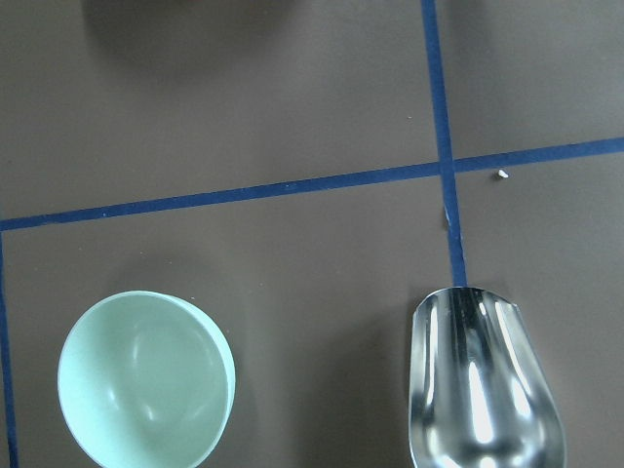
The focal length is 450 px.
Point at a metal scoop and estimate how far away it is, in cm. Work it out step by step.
Location: (482, 405)
Opposite edges: (410, 377), (543, 377)
Apparent size = 543 − 410 = 133 px
True size ≈ 8.9 cm
Depth = focal length × true size / apparent size = 450 × 8.9 / 133 = 30.1 cm
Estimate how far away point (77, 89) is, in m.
0.398
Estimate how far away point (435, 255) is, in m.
0.339
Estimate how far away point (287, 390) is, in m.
0.359
